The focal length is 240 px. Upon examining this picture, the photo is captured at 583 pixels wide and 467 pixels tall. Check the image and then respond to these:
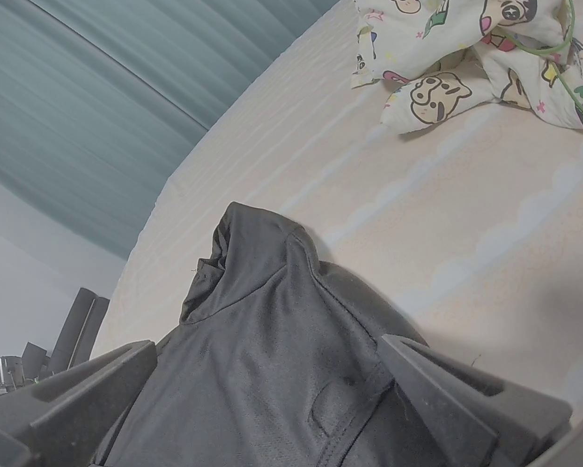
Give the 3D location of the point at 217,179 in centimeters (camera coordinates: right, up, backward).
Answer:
(-16.0, 11.6, -50.0)

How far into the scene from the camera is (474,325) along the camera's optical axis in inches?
3.87

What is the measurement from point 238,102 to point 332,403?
109.5 centimetres

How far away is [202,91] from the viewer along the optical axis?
4.092 feet

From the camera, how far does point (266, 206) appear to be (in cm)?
28.8

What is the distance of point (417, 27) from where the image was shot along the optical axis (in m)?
0.161

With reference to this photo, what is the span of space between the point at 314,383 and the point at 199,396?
0.118m

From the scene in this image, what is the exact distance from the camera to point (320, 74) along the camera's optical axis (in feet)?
1.345

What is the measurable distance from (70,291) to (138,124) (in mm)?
1522

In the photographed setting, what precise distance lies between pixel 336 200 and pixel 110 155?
186.1 cm

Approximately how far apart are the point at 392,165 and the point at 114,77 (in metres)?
1.689

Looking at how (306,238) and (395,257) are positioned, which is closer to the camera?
(395,257)

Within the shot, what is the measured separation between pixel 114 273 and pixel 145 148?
1.307m

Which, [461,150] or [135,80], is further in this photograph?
[135,80]

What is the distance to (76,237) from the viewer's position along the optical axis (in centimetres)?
173.1

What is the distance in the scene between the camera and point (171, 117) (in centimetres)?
131.7

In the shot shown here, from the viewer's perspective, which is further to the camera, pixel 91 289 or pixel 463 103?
pixel 91 289

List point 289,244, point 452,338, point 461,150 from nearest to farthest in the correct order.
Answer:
point 452,338 → point 461,150 → point 289,244

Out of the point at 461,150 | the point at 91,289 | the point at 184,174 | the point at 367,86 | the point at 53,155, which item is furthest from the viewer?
the point at 91,289

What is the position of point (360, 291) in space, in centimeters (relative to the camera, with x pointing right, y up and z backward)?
(3.9, -3.3, -13.4)

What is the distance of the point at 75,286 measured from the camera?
5.156 ft

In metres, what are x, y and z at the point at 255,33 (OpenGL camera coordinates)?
(-0.167, 1.096, -1.081)

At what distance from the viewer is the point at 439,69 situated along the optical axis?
15.8 cm
